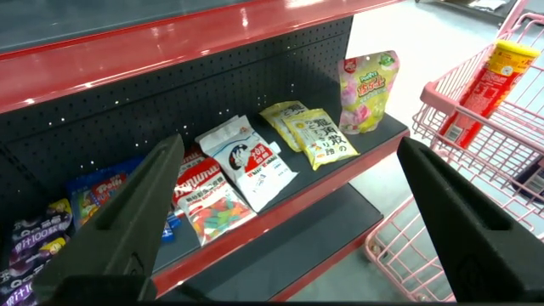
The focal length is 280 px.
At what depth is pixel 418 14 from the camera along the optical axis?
3050 mm

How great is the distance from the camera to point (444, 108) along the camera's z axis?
531 mm

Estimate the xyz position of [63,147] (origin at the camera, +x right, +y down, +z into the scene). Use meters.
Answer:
(-0.423, -0.026, 0.557)

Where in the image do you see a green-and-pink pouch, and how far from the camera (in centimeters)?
[366, 89], 68.9 centimeters

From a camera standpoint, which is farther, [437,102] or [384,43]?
[384,43]

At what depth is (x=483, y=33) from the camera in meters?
2.677

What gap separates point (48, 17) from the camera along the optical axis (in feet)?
0.859

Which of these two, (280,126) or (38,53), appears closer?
(38,53)

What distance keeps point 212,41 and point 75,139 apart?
45.0 cm

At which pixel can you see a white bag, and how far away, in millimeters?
(246,161), 631 millimeters

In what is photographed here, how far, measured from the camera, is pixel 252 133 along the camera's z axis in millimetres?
686

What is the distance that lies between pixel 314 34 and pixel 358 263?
795mm

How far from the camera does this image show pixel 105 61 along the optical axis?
241 millimetres

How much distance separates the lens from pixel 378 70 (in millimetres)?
680

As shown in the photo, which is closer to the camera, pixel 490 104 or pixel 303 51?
pixel 490 104

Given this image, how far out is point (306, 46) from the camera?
0.774m

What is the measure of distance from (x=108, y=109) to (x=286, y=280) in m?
0.687

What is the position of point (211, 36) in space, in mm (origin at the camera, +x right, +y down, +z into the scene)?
(-61, -125, 279)

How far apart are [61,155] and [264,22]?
0.516 m
